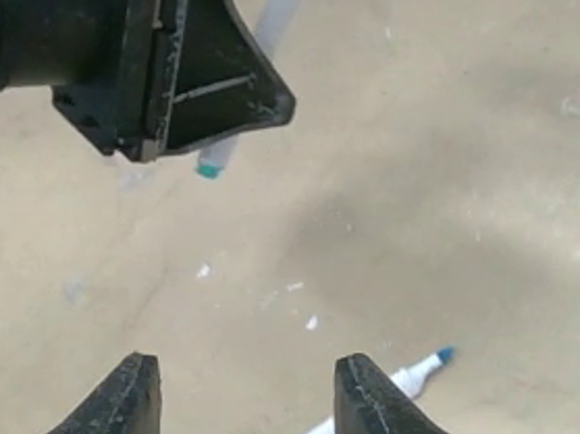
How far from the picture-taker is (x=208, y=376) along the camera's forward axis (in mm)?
414

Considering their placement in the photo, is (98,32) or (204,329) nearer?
(98,32)

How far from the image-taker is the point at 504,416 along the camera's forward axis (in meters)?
0.34

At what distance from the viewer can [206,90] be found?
34.5cm

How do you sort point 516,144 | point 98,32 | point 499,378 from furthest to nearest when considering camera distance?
point 516,144, point 499,378, point 98,32

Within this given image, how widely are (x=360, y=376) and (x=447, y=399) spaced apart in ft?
0.78

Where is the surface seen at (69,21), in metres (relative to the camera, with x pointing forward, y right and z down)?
(0.287, -0.070, -0.062)

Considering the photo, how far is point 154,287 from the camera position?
0.46 metres

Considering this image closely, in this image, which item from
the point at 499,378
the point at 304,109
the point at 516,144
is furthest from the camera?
the point at 304,109

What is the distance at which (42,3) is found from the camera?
0.28 metres

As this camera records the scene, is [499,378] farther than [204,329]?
No

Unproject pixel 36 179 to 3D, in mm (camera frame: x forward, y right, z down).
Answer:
(541, -154, -22)

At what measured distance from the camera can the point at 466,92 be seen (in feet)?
1.38

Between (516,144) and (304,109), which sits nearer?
(516,144)

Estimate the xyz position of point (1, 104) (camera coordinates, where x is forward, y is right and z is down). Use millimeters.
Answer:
(595, -192, -74)

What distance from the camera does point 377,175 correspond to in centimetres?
42.2

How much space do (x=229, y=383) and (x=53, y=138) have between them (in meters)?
0.22

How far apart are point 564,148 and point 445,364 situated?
0.10 metres

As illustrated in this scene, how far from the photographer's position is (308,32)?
0.49 metres

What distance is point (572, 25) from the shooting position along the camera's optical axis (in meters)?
0.41

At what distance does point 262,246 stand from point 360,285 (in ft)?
0.20

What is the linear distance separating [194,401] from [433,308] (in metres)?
0.12

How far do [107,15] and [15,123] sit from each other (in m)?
0.30
